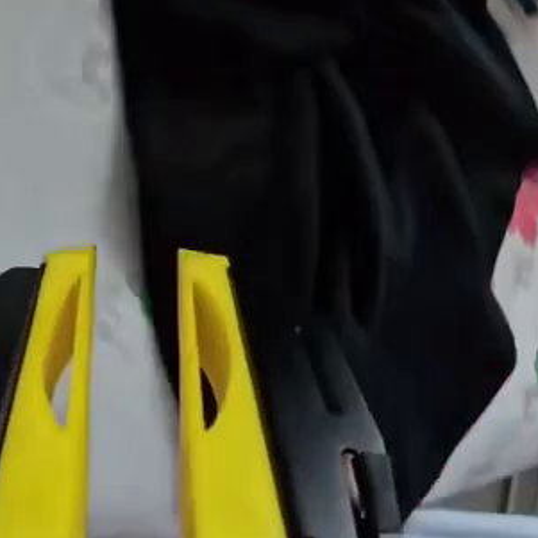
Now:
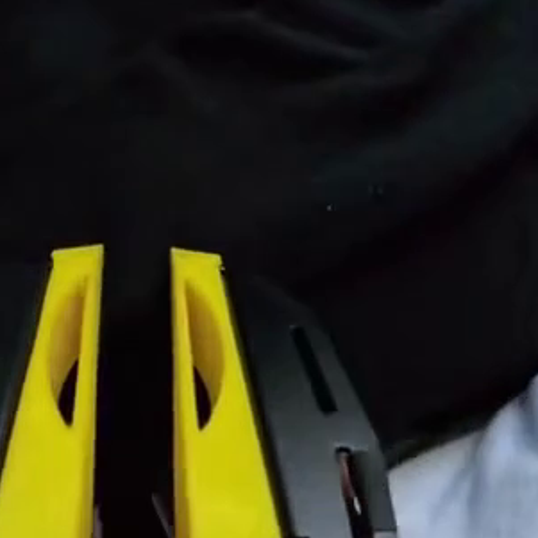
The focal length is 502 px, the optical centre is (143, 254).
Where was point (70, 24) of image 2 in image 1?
[156, 183]
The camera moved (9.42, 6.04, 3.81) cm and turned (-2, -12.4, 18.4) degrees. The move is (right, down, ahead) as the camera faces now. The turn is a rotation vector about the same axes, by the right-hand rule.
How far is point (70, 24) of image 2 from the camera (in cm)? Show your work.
In image 1: (156, 183)
Lens distortion: too large to triangulate
Estimated depth ~ 25.3 cm
